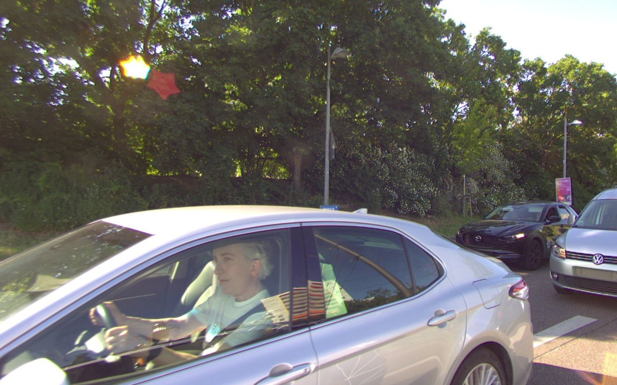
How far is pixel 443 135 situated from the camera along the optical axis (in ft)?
86.8

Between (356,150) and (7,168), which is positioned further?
(356,150)

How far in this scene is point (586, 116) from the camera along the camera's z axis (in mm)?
26571

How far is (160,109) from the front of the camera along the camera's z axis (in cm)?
1205

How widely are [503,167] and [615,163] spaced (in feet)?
53.1

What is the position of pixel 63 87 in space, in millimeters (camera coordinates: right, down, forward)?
(-6739, -2797, 11814)

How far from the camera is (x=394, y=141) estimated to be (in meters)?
22.4

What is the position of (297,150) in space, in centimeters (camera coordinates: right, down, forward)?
(-38, -149, 1510)

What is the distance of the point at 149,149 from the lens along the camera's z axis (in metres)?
17.5

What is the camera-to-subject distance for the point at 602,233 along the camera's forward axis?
594 cm

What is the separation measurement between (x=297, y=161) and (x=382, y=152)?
19.8ft

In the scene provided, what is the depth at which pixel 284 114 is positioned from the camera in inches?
541

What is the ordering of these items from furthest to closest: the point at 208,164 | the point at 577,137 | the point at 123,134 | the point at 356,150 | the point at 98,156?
1. the point at 577,137
2. the point at 356,150
3. the point at 123,134
4. the point at 98,156
5. the point at 208,164

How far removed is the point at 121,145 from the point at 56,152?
2.28 meters

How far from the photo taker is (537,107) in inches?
1071

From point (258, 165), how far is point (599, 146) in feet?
76.4

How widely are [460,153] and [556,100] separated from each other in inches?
354

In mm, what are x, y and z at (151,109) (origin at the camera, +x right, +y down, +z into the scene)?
(-4411, -2264, 11913)

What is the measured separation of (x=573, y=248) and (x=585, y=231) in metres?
0.47

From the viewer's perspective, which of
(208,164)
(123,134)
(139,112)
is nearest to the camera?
(139,112)

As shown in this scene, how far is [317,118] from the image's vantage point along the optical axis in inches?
605

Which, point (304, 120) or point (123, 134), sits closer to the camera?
point (304, 120)
